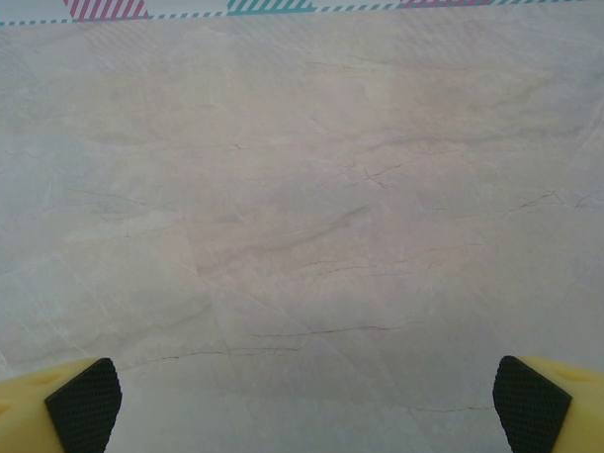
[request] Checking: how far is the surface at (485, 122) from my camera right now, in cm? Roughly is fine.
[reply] About 25 centimeters.
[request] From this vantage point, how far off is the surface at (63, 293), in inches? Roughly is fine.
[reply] Close to 8 inches.
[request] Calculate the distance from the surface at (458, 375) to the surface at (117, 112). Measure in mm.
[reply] approx 279 millimeters
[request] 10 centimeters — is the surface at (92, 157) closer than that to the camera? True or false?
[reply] false
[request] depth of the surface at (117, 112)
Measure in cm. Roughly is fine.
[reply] The camera is 29 centimeters from the surface at (117, 112).
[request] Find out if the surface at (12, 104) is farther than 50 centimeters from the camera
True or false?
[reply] false
